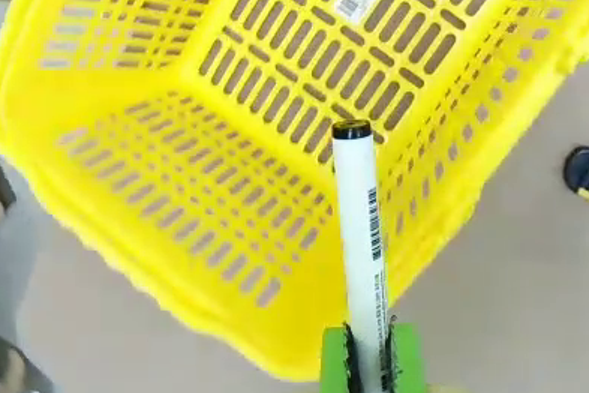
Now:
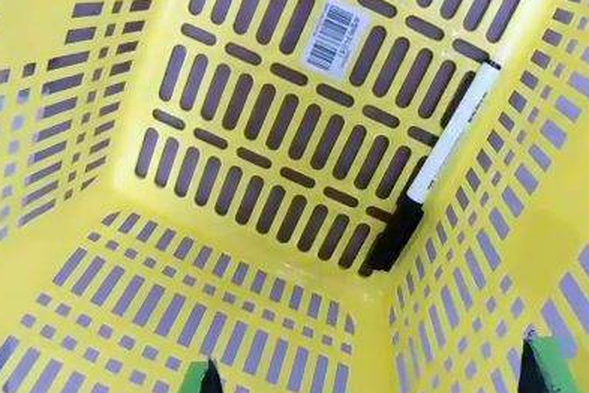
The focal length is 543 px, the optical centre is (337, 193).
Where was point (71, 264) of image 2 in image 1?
[138, 107]
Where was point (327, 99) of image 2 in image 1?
[346, 38]
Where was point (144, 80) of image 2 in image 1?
[223, 2]
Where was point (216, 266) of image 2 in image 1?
[240, 143]
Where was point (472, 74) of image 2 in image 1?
[452, 36]
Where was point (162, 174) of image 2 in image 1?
[218, 75]
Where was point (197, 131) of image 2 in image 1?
[250, 46]
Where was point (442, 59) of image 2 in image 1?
[431, 21]
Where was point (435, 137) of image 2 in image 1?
[418, 78]
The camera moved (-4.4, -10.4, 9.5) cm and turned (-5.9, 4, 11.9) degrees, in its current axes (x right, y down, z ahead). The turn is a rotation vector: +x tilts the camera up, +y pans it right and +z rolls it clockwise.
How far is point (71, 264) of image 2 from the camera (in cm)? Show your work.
Match in image 1: (138, 107)
Lens distortion: too large to triangulate
Depth ~ 26.3 cm
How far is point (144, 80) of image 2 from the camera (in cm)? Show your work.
Match in image 1: (223, 2)
Lens distortion: too large to triangulate
Depth ~ 29.4 cm
